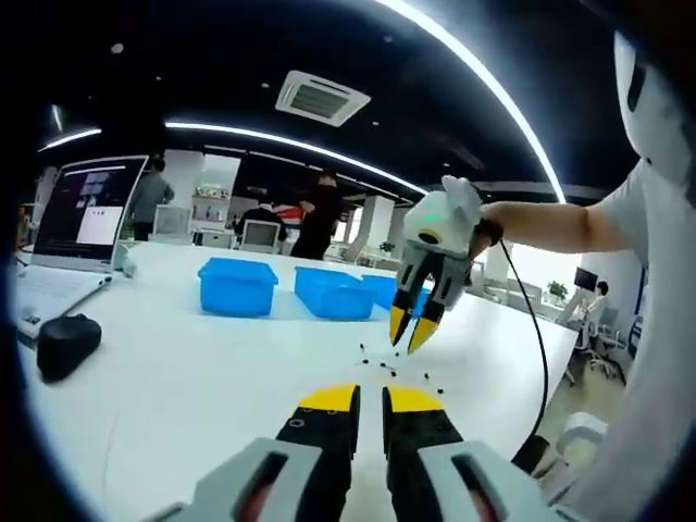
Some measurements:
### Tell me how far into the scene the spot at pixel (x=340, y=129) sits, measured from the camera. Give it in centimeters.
about 287.8 cm

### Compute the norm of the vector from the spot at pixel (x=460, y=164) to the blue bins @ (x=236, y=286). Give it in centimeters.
about 400.5 cm

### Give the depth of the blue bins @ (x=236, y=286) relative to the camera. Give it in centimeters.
about 28.1 cm

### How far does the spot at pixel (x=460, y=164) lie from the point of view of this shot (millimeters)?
about 3264 mm

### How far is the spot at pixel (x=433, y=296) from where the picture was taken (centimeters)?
about 25.6 cm

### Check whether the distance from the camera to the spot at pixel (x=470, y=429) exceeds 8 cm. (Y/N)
Y

